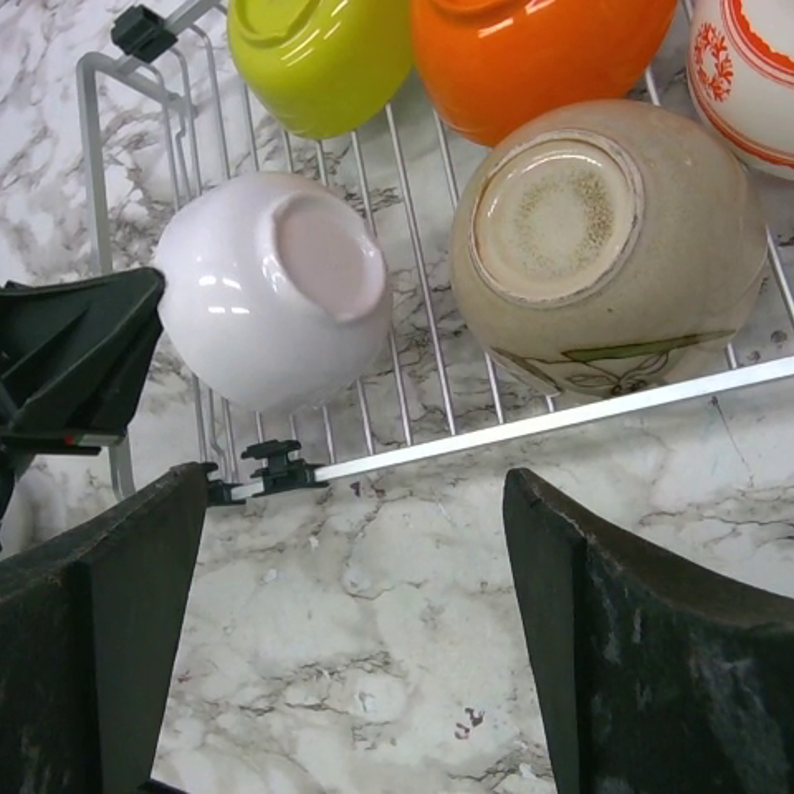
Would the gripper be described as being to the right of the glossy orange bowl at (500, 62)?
No
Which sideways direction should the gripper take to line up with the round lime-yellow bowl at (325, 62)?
left
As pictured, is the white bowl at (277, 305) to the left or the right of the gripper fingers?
left
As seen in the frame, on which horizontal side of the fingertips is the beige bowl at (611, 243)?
right
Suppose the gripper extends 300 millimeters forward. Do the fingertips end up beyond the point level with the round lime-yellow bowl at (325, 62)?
Yes
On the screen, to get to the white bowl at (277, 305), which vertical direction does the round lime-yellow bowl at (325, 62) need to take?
down
